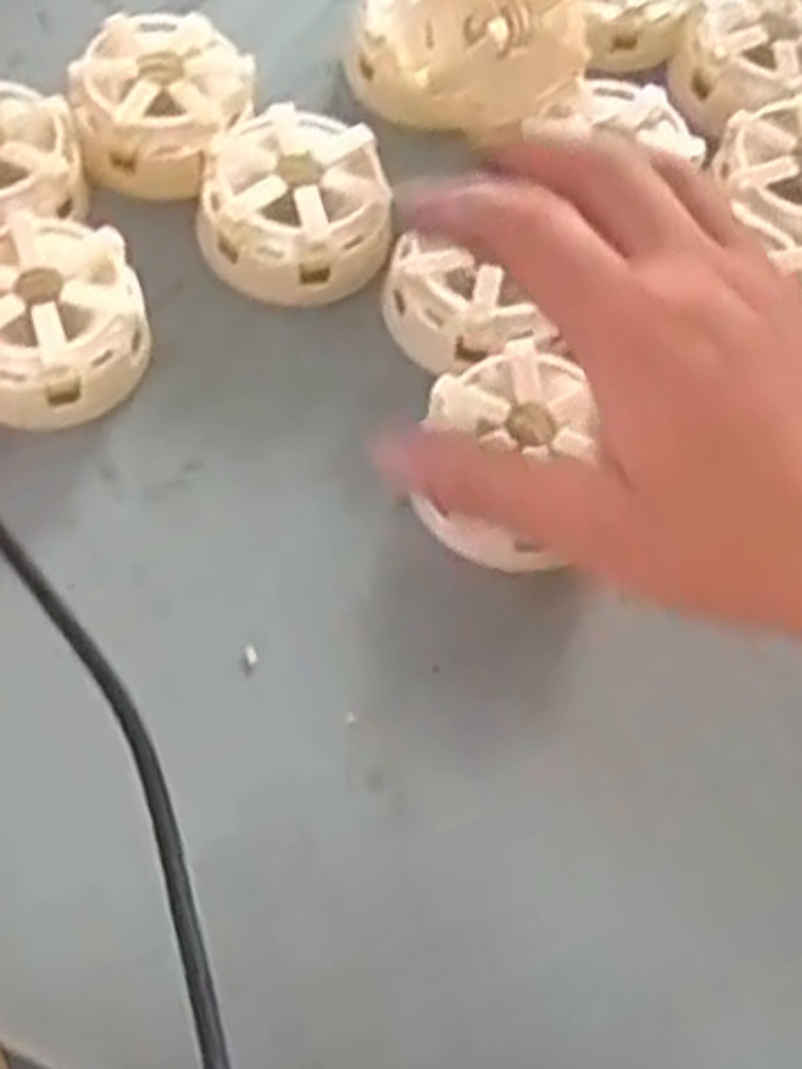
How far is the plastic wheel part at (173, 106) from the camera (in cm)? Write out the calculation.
Edges: (67, 97), (255, 97)
Physical span ≈ 6.8 cm
Span in the image = 255 - 67 = 188 px
Focal length ≈ 1400 px
Depth = focal length · physical span / span in the image = 1400 · 6.8 / 188 = 50.6 cm
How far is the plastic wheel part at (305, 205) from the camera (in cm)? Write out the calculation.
Edges: (291, 103), (291, 306)
Physical span ≈ 7.0 cm
Span in the image = 306 - 103 = 203 px
Depth = focal length · physical span / span in the image = 1400 · 7.0 / 203 = 48.3 cm
